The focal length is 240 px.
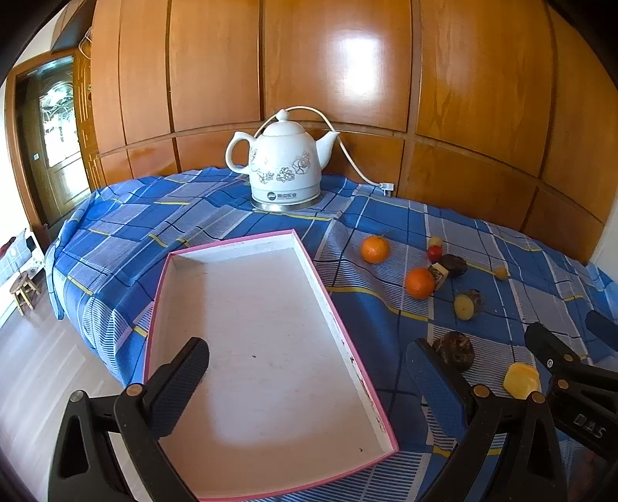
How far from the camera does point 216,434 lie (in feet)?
0.486

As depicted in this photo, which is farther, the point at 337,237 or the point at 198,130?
the point at 198,130

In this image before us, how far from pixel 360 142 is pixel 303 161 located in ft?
0.656

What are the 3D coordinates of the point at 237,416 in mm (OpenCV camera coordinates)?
(-57, 121, 163)

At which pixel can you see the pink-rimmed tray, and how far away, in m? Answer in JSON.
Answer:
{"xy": [350, 350], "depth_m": 0.192}

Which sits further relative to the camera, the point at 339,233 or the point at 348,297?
the point at 339,233

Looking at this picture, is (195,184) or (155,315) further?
(195,184)

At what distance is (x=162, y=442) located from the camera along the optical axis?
0.132 m

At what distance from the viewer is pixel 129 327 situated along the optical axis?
223mm

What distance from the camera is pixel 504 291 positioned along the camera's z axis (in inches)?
11.11

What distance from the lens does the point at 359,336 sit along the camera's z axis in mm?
222

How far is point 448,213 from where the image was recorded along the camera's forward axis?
18.39 inches

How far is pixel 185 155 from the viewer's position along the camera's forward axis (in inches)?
26.86

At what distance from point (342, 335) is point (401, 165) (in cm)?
46.9

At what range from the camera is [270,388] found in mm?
185

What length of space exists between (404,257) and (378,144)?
31.5 cm

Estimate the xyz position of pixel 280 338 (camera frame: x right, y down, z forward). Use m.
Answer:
(-0.026, 0.067, 0.226)

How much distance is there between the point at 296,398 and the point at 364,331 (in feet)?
0.301
